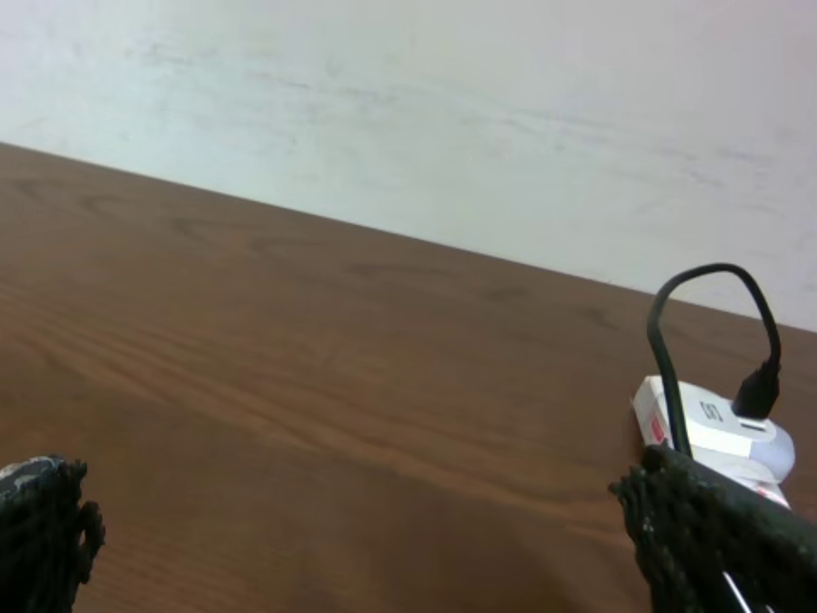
The distance from the fingertips to the white adapter seen at (742,445) is thirty-one centimetres.
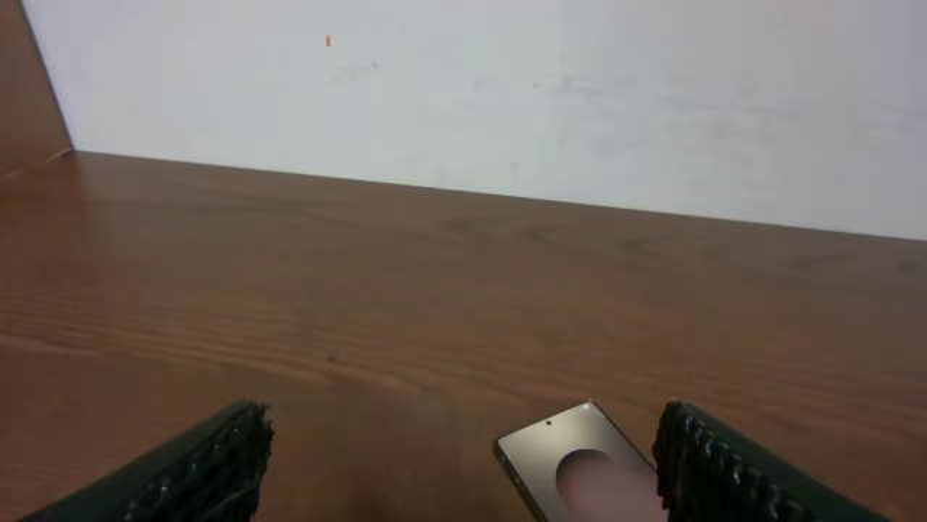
The distance from the fingertips to the phone seen at (581,473) is twenty-one centimetres.
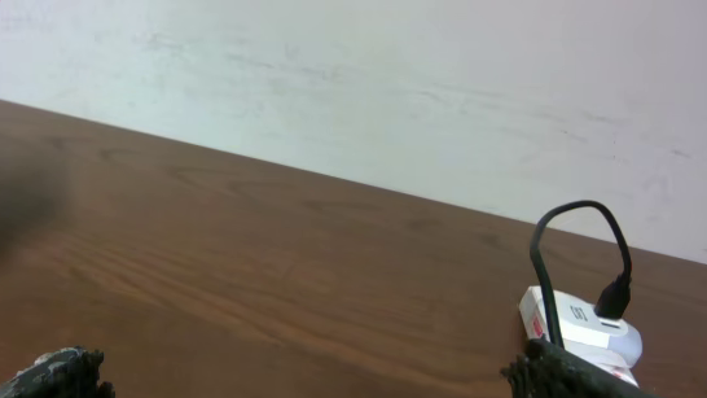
The distance from the fingertips to the white adapter seen at (602,339) is thirty-one centimetres.
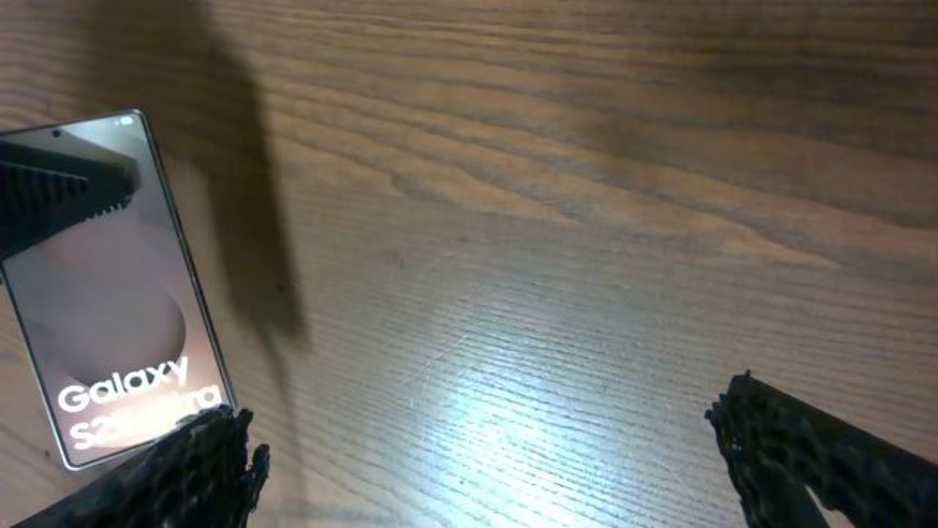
The distance from the fingertips to the phone seen at (103,283) is twenty-three centimetres.
